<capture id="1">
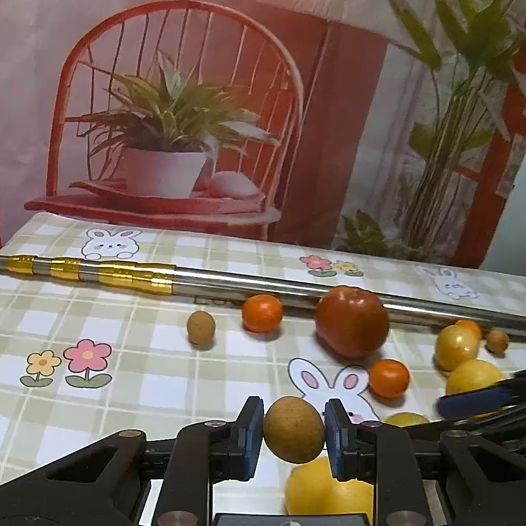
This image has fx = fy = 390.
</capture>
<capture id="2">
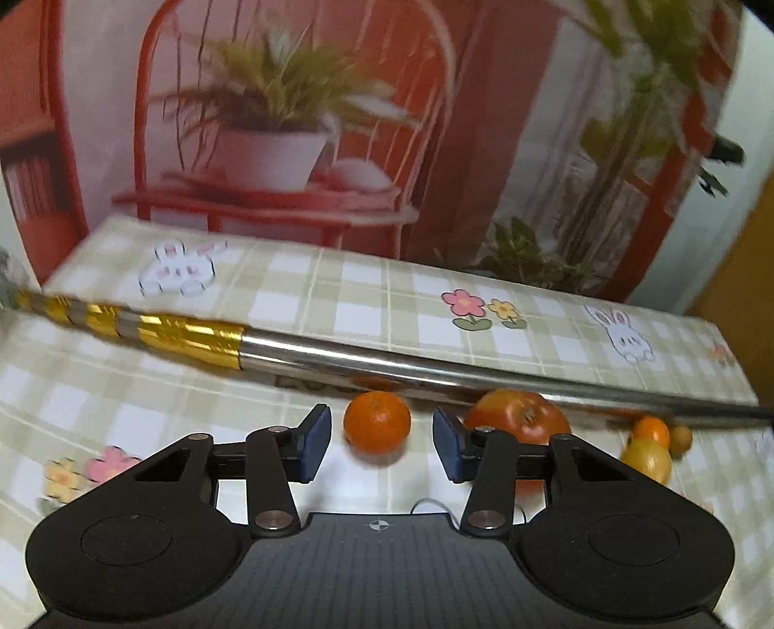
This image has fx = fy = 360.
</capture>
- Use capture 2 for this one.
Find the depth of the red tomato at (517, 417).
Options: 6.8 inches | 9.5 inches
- 6.8 inches
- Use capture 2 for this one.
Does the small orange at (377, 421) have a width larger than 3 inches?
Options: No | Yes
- No
